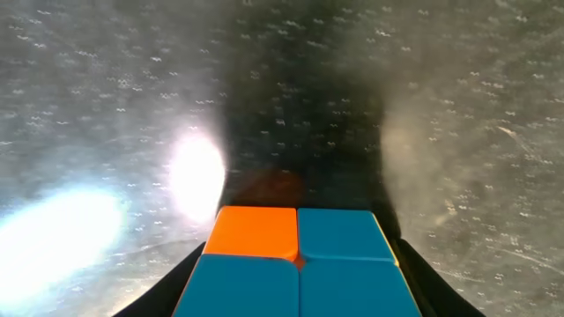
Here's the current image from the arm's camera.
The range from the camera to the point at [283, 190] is 3.8 inches.
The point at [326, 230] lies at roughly 3.4 inches from the camera.
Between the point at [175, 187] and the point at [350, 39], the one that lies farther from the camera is the point at [175, 187].
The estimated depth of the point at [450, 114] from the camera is 3.3 inches.
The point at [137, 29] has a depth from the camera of 3.2 inches.
